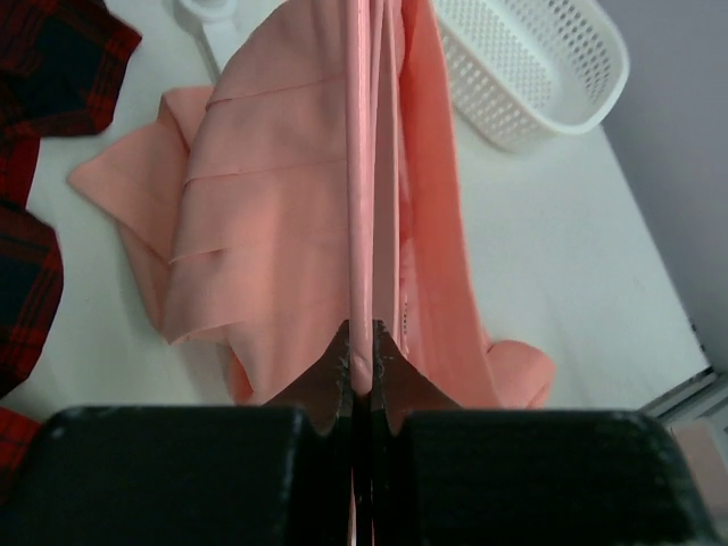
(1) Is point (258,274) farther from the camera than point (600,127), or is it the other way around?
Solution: Point (600,127) is more distant.
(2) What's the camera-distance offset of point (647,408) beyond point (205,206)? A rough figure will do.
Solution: Point (647,408) is farther by 24 centimetres.
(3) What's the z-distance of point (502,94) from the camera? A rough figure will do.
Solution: The camera is 46 centimetres from point (502,94).
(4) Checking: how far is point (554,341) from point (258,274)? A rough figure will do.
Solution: ~36 centimetres
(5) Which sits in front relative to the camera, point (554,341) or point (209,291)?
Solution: Looks like point (209,291).
